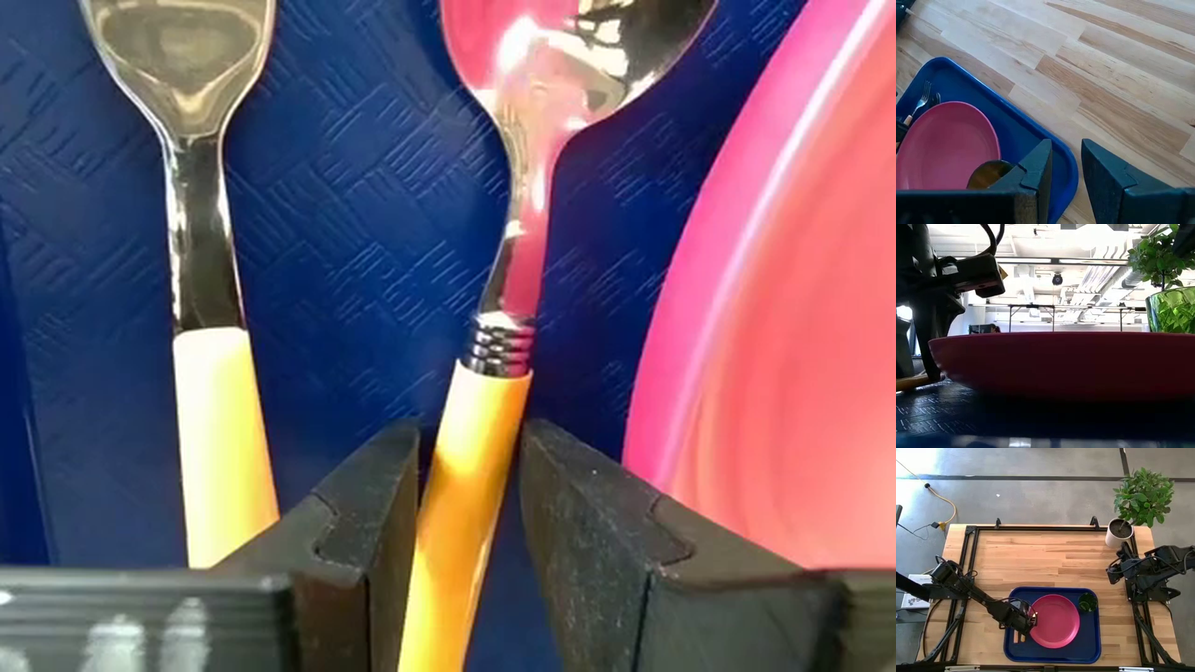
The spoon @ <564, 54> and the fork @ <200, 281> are 62 millimeters apart.
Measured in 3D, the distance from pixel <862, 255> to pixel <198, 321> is 118 millimeters.
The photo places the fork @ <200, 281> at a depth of 86 millimeters.
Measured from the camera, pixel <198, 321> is 87 millimeters away.
